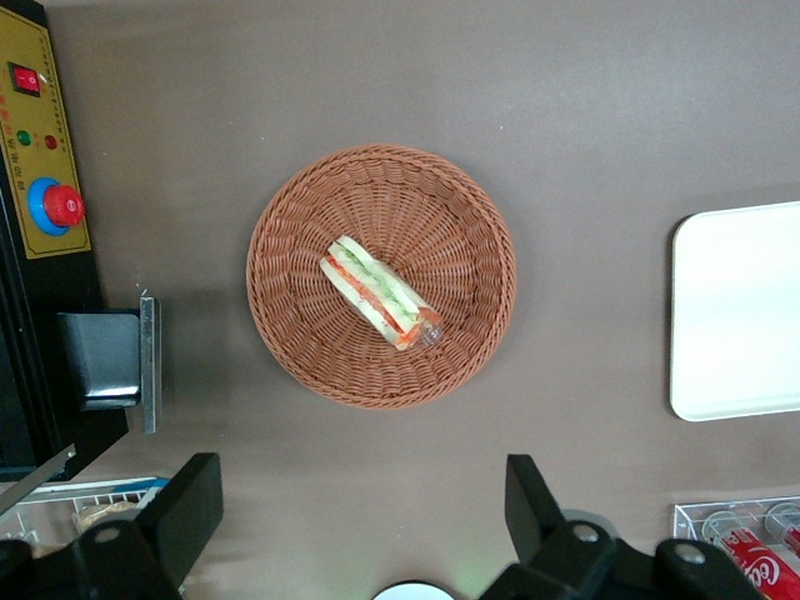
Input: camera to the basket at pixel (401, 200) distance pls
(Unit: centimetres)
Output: It's about 54.4cm away.
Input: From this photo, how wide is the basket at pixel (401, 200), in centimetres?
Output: Something like 29.1cm.
